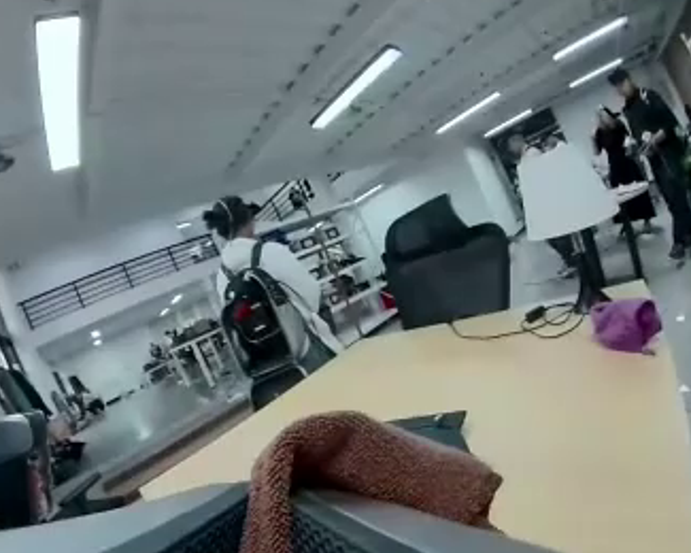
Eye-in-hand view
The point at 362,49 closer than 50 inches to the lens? no
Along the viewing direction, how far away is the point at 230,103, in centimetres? 298.5 centimetres
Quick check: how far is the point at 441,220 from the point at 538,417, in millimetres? 795 millimetres
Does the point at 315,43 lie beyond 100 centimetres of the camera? yes
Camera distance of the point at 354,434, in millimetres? 101 millimetres
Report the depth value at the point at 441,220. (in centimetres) 113.8 centimetres
